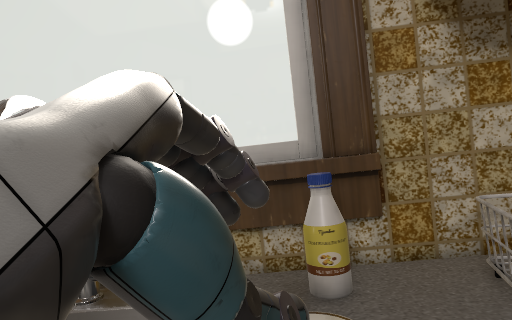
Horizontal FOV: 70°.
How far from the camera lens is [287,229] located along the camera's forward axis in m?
0.719

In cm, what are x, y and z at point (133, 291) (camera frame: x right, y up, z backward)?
(-3.3, -3.5, -9.8)

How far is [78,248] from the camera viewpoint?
0.255 feet

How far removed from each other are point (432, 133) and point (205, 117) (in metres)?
0.621

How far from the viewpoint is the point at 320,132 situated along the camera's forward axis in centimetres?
68.9

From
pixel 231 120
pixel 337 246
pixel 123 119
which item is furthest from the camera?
pixel 231 120

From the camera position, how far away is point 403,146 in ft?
2.283

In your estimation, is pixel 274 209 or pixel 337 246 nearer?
pixel 337 246

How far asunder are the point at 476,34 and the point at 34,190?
792mm

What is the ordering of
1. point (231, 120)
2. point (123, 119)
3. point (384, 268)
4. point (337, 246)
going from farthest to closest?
point (231, 120), point (384, 268), point (337, 246), point (123, 119)

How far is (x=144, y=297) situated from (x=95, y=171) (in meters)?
0.037

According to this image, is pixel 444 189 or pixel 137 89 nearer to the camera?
pixel 137 89

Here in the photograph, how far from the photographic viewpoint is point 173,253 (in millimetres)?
97

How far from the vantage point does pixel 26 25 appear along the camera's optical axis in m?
1.061

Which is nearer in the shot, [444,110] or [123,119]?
[123,119]

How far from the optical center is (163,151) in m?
0.138

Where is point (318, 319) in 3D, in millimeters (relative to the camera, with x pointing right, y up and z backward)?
(80, -204, -467)

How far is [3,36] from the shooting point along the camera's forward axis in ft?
3.505

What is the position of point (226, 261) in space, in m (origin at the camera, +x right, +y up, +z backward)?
(-0.009, -0.031, -0.111)

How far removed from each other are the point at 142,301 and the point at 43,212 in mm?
41

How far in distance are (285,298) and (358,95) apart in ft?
1.887

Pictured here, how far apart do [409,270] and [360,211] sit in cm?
13.0

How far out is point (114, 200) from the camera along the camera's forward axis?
0.089 m
